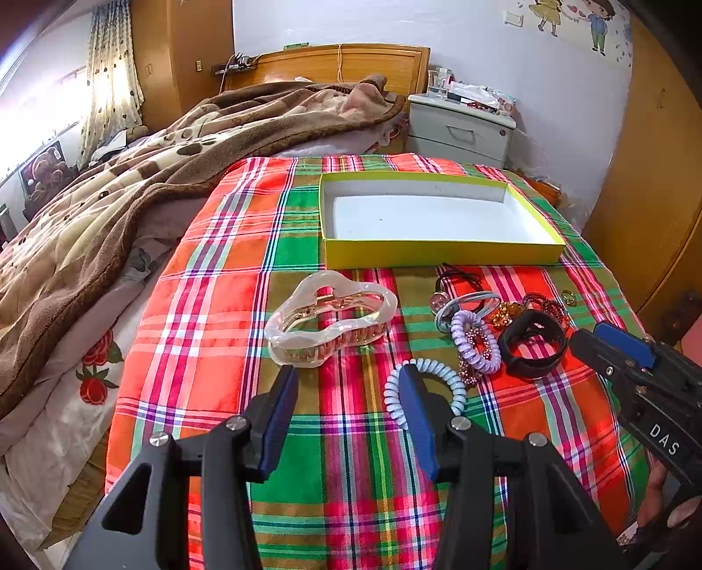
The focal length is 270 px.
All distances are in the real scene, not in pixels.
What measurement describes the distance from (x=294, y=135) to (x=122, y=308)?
1.727 ft

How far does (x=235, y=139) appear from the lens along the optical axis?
0.48 meters

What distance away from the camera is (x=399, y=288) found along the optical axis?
0.23 metres

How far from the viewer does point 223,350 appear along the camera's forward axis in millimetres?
185

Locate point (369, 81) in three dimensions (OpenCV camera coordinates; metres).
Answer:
(0.087, -0.854, 0.785)

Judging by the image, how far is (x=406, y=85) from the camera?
3.239 feet

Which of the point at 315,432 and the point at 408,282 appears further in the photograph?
the point at 408,282

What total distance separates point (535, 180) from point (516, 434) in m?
1.28

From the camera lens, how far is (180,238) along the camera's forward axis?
43.4cm

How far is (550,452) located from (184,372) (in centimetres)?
21.6

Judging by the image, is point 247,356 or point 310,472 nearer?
point 310,472

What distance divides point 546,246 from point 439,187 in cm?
16.8

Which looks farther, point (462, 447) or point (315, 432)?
point (315, 432)

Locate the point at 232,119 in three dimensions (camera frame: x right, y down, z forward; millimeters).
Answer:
(-453, -717, 816)

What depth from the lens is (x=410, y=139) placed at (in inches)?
34.97

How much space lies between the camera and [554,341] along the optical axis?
0.636 feet

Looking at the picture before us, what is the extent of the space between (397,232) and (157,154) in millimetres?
862

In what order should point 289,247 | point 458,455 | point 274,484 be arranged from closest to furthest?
1. point 458,455
2. point 274,484
3. point 289,247

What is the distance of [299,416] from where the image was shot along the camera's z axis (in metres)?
0.16

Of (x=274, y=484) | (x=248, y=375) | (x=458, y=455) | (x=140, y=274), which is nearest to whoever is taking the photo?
(x=458, y=455)

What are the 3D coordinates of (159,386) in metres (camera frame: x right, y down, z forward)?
(-0.141, 0.063, 0.159)

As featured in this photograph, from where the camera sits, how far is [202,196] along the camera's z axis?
1.398 ft

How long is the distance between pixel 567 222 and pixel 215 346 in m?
0.53
